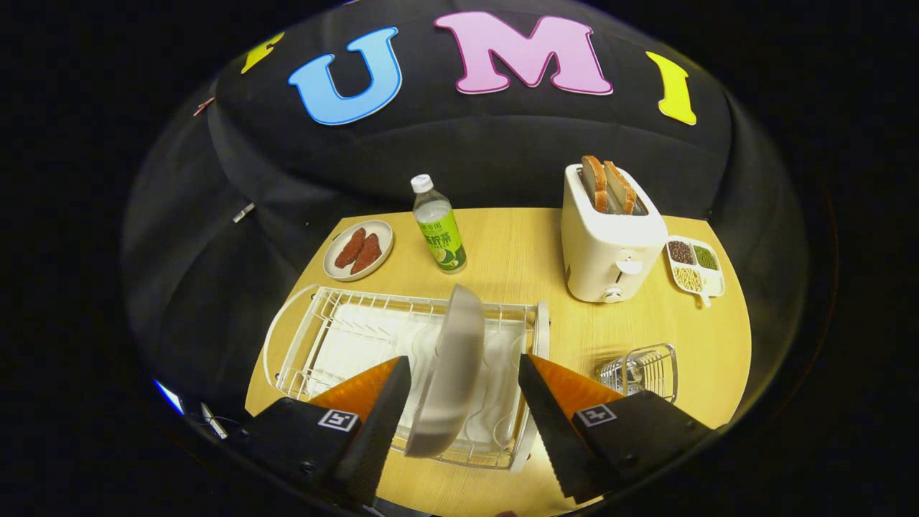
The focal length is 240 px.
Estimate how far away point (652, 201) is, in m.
0.499
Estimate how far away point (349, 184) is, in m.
0.608
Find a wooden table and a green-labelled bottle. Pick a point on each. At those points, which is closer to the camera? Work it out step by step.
Wooden table: pixel (516, 251), depth ≈ 45.5 cm
Green-labelled bottle: pixel (439, 226), depth ≈ 34.9 cm
Depths: 34.9 < 45.5
Closer: green-labelled bottle
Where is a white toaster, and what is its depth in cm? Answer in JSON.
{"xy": [609, 241], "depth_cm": 23.2}
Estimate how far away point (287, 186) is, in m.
0.604
